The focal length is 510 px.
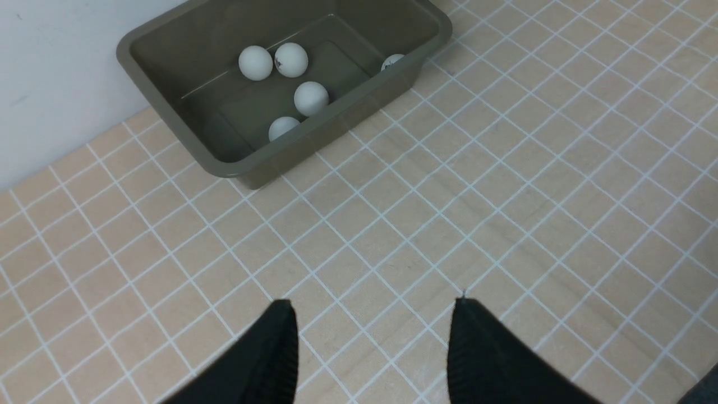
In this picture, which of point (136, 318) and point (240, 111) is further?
point (240, 111)

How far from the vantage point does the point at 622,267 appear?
1.635 feet

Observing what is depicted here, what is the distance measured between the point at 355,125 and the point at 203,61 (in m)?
0.20

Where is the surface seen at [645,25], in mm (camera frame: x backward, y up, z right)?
(-644, 232, 360)

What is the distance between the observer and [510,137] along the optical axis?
57.6cm

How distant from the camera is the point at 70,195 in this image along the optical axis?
0.57m

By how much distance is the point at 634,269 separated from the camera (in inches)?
19.57

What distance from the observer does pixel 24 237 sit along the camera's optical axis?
549mm

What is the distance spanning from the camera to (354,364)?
46.9 cm

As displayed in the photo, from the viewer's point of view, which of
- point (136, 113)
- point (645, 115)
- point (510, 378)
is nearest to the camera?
point (510, 378)

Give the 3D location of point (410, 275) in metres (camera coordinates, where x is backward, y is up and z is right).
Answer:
(-0.506, -0.067, 0.049)

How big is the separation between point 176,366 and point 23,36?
0.35 metres

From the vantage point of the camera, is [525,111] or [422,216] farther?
[525,111]

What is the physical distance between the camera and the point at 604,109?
0.59 metres

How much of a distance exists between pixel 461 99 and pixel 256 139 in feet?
0.81

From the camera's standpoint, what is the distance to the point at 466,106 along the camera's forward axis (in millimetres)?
599

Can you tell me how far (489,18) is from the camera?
66.4 cm

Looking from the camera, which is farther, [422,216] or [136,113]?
[136,113]

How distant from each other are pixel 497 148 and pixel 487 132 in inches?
0.99

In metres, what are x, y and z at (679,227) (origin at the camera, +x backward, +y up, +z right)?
(-0.515, -0.020, 0.322)

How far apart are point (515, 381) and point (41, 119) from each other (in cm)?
61.8

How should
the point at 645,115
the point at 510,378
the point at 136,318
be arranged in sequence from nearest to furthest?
the point at 510,378, the point at 136,318, the point at 645,115

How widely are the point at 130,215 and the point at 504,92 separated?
17.69 inches
